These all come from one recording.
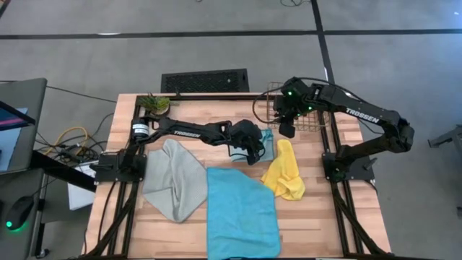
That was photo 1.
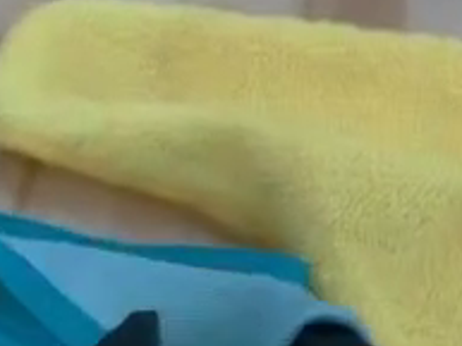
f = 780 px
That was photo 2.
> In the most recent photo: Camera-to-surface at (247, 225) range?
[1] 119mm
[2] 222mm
[2]
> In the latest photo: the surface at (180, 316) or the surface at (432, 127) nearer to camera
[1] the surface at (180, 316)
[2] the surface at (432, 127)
[1]
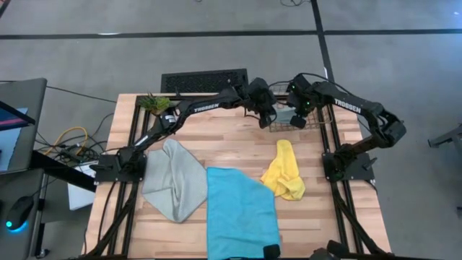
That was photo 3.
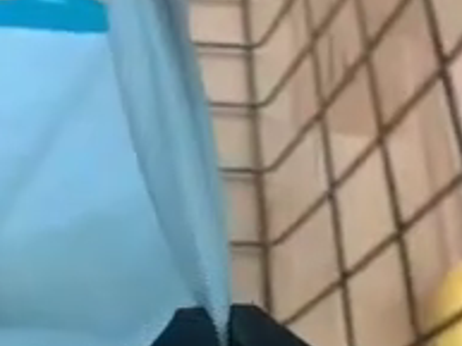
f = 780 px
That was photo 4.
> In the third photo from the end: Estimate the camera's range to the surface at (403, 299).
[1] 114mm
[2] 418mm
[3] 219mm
[3]
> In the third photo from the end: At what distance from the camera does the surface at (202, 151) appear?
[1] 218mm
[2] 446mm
[1]
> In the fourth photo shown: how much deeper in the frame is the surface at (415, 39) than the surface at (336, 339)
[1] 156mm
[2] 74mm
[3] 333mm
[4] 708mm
[2]
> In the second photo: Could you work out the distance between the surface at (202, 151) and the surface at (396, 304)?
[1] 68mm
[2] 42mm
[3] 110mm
[1]
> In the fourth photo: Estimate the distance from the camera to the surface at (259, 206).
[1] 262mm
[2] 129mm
[1]
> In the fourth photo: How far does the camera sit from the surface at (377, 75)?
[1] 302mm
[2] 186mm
[1]
